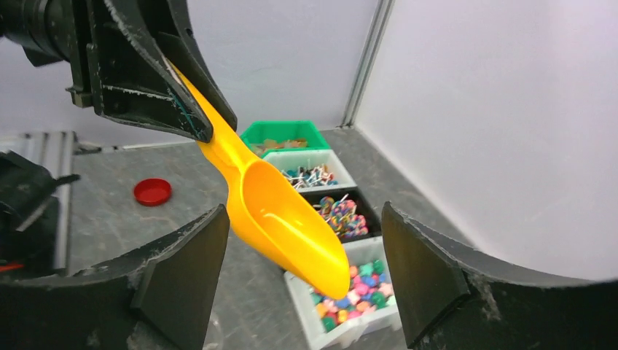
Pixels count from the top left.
what depth is the surface at <462, 265> at
[cm]
7.8
Now determine: the surface at <20, 162> or the surface at <522, 123>, which is farther from the camera?
surface at <522, 123>
Which is further into the scene, the surface at <377, 69> or the surface at <557, 170>?
surface at <377, 69>
From where this photo was taken, how far away is the surface at <406, 158>? [cm]
83.2
Tell me the distance from the viewpoint to the surface at <272, 224>. [cm]
24.1
Give me the direct distance from the surface at <272, 224> to the surface at <522, 123>. [cm]
55.7
Now find how far the surface at <462, 265> is from the surface at <20, 162>. [cm]
50.2
The surface at <377, 69> is how far from the surface at <557, 170>? [cm]
50.3
